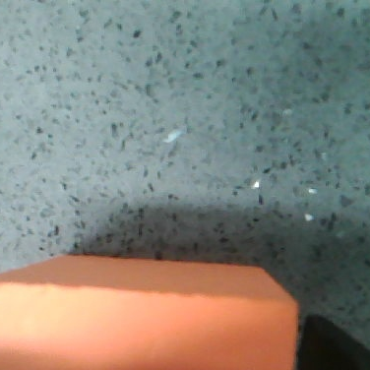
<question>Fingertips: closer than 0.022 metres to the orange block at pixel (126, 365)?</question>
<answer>No.</answer>
